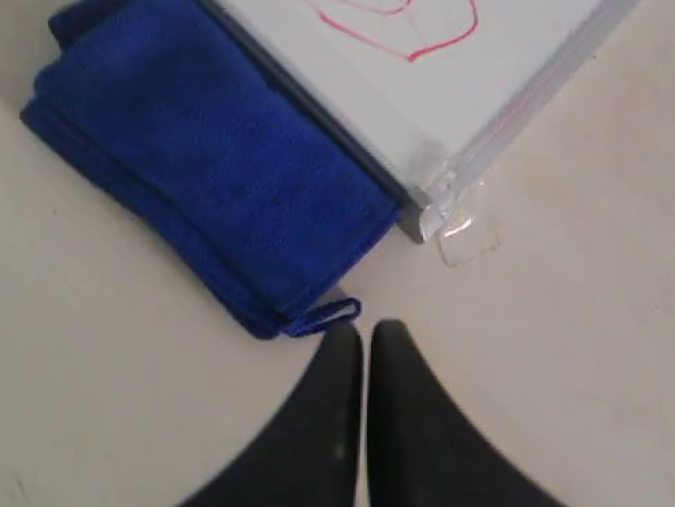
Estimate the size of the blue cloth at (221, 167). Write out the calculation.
Real size ≈ 15.7 cm
Edge pixels: (58, 14), (339, 277)
Apparent size = √((339 − 58)² + (277 − 14)²) = 385 px
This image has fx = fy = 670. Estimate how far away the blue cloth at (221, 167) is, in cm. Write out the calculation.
Distance = focal length × real size ÷ apparent size = 670 × 15.7 ÷ 385 = 27.3 cm
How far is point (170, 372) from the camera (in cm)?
28.0
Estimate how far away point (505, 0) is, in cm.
36.6
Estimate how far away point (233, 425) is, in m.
0.282
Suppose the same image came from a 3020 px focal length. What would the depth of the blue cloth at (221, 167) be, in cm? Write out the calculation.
Distance = focal length × real size ÷ apparent size = 3020 × 15.7 ÷ 385 = 123.2 cm
